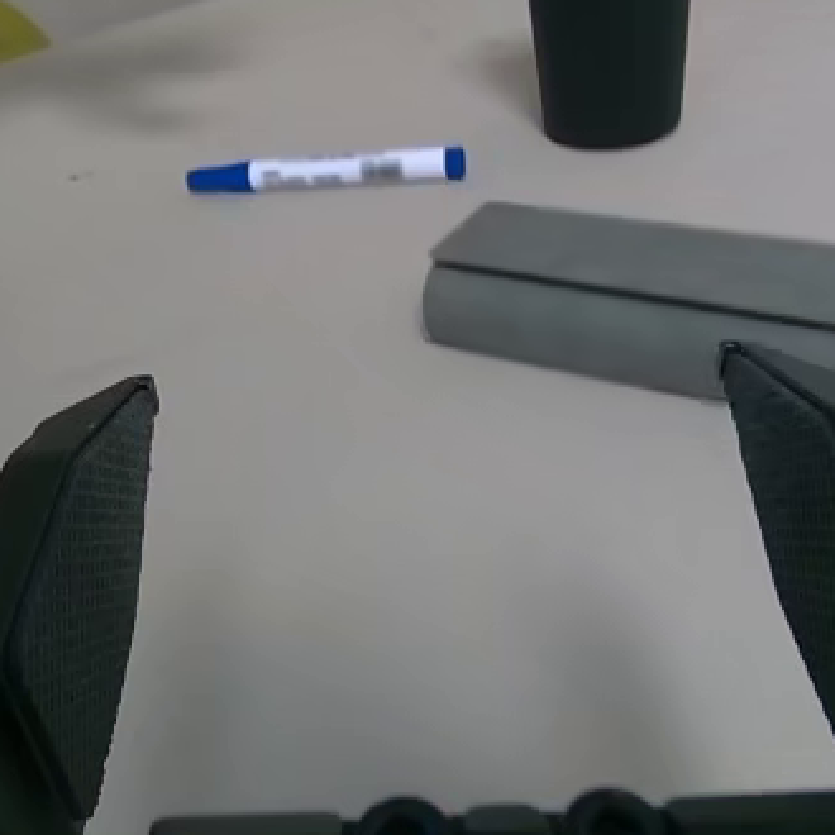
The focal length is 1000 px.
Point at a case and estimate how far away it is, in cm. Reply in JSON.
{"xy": [707, 317], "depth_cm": 27.4}
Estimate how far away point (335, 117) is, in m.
0.514
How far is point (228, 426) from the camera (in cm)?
29.9
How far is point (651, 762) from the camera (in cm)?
19.1
